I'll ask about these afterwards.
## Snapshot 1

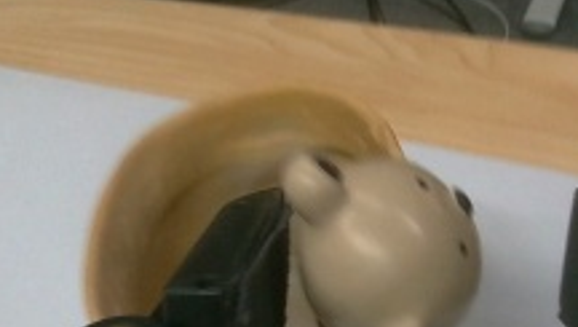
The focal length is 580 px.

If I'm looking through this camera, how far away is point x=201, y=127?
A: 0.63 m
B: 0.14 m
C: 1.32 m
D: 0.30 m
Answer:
B
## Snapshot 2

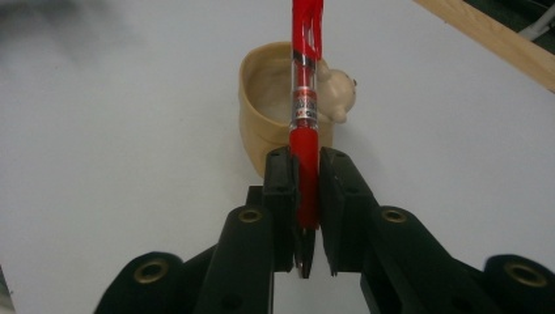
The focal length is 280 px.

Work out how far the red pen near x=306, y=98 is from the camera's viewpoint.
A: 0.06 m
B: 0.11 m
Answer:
B
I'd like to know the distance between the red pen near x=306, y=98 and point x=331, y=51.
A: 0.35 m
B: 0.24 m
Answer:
B
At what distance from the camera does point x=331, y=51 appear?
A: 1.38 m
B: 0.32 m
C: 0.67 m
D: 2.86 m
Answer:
B
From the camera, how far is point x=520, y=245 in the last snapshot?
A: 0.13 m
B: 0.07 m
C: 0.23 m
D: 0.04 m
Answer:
C
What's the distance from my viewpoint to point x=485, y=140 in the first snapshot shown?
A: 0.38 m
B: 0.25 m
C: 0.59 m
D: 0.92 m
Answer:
B
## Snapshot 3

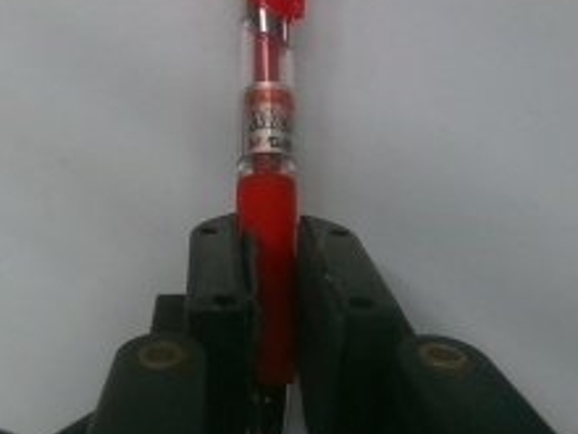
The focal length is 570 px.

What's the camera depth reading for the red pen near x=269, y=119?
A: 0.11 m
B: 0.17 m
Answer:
A
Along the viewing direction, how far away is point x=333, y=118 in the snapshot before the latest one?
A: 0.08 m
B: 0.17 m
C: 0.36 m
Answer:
B
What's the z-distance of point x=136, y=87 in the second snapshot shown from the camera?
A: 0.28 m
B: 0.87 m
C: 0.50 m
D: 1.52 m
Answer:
A
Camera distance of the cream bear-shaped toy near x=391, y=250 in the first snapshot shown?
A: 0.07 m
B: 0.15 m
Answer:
A
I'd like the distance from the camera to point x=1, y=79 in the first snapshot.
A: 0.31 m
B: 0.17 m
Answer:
A
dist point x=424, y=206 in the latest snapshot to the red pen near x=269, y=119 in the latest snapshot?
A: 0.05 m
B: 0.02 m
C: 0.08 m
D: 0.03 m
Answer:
A
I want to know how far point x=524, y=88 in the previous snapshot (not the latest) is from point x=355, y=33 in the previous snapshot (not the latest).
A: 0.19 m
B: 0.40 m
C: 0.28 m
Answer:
A
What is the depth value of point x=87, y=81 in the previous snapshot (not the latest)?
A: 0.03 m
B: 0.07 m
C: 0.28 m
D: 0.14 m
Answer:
C
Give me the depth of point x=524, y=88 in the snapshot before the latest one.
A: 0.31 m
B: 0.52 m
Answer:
A
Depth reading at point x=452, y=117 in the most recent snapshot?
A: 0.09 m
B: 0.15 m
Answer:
B
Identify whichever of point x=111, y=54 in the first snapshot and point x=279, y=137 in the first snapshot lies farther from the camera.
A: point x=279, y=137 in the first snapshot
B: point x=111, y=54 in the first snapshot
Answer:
B
